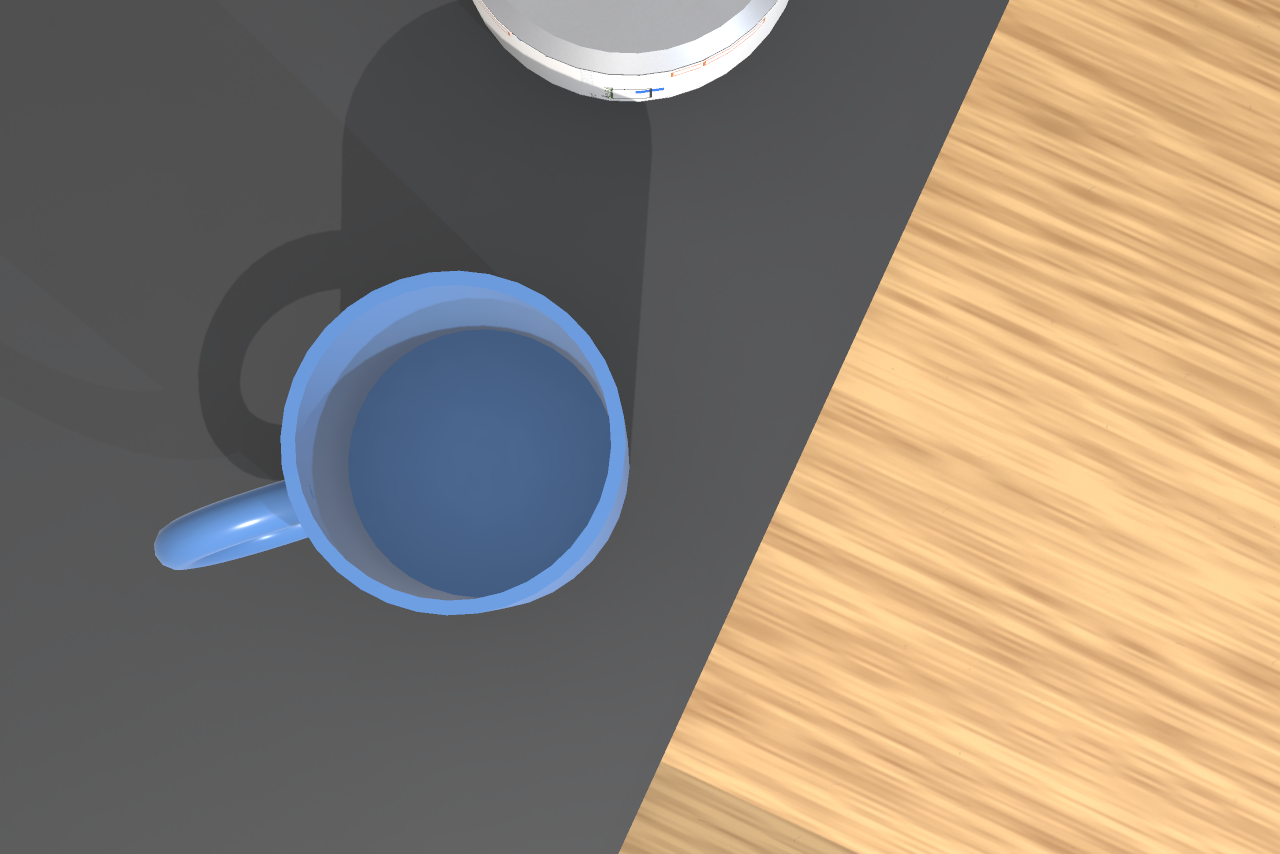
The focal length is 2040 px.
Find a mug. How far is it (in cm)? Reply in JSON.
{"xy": [437, 451], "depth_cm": 49.6}
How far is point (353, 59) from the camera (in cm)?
50.7
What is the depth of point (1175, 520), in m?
0.934
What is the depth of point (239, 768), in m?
0.494
